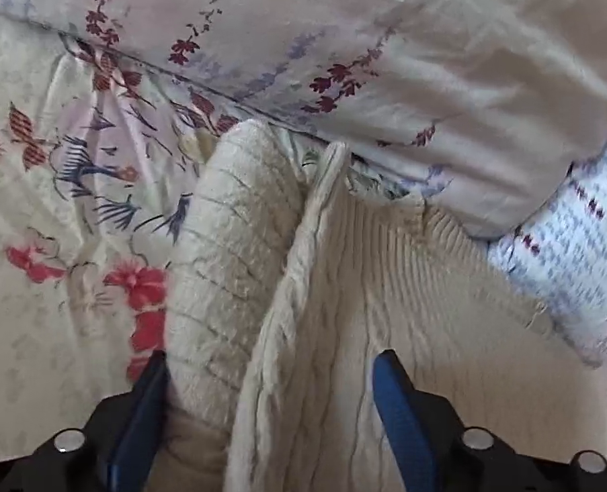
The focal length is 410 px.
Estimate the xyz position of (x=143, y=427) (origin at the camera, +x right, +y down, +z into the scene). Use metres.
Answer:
(-0.035, 0.040, 0.080)

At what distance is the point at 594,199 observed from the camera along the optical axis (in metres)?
0.275

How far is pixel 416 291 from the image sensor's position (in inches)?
8.06

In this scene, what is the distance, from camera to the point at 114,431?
2.85 inches

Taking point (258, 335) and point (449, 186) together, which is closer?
point (258, 335)

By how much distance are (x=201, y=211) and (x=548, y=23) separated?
0.168m

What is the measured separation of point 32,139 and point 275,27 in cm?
9.5

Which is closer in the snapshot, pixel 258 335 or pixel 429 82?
pixel 258 335

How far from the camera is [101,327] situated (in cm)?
10.8

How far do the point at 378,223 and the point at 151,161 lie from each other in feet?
0.383

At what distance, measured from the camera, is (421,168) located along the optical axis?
223 mm

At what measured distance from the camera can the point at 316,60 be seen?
15.2 cm

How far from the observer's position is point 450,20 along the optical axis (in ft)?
0.445

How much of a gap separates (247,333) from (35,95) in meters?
0.116

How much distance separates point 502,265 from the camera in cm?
30.7

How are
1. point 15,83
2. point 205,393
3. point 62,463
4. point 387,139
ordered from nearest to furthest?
point 62,463, point 205,393, point 15,83, point 387,139

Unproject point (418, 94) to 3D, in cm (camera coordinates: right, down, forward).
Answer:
(5.1, -6.7, 17.0)

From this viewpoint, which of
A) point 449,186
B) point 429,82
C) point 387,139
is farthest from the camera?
point 449,186

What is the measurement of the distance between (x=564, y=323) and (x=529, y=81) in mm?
272

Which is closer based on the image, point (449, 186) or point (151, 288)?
point (151, 288)

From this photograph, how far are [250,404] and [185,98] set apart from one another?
13.5 centimetres

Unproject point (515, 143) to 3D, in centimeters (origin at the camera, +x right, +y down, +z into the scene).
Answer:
(12.0, -5.8, 20.6)

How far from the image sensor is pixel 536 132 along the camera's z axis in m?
0.203
